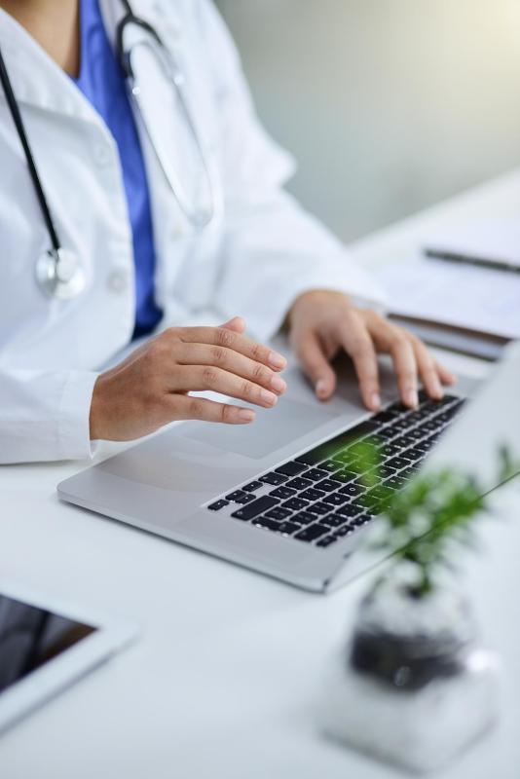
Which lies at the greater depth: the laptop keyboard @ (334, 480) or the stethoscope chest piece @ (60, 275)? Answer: I'd go with the stethoscope chest piece.
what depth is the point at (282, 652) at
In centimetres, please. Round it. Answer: Close to 95 cm.
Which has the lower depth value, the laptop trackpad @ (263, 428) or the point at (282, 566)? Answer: the point at (282, 566)
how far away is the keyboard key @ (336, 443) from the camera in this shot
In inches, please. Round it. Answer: I'd estimate 46 in.
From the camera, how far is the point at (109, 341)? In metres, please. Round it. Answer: Roughly 1.38 m from the viewpoint.
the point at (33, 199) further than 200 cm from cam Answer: no
